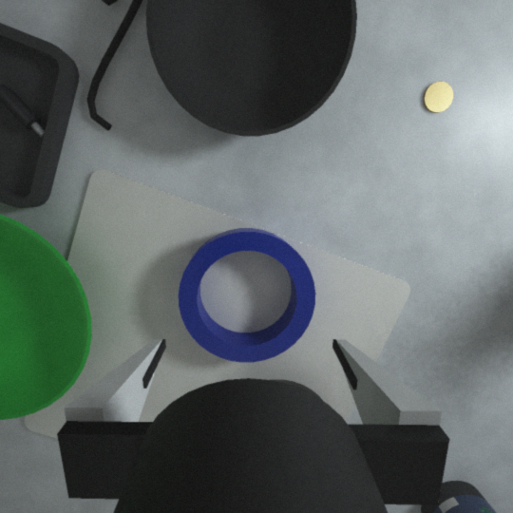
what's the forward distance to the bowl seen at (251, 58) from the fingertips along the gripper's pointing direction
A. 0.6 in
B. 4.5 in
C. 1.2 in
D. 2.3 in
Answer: B
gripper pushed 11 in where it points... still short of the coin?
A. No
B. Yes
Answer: A
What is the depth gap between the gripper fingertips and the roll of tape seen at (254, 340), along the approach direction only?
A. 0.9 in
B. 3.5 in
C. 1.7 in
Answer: B
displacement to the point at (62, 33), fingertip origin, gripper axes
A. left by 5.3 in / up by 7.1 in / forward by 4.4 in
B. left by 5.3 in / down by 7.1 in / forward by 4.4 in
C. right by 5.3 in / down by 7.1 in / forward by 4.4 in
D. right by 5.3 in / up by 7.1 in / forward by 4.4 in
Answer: A
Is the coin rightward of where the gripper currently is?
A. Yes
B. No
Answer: A
